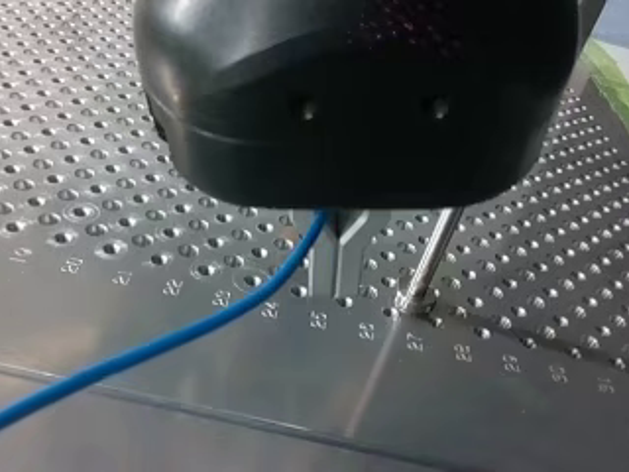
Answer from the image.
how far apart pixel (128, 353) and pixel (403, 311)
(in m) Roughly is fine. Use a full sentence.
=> Measured in 3D, the distance from pixel (128, 353) to pixel (403, 311) is 0.12 m.
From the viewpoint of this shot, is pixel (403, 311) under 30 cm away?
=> yes
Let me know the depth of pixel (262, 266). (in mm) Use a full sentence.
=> From the viewpoint of this photo, pixel (262, 266) is 259 mm away.
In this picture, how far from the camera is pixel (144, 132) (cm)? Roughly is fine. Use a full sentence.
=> Seen from the camera, pixel (144, 132) lies at a depth of 33 cm.
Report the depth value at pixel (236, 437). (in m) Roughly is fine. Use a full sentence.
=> From the lens, pixel (236, 437) is about 0.19 m away.
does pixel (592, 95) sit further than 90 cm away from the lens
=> no
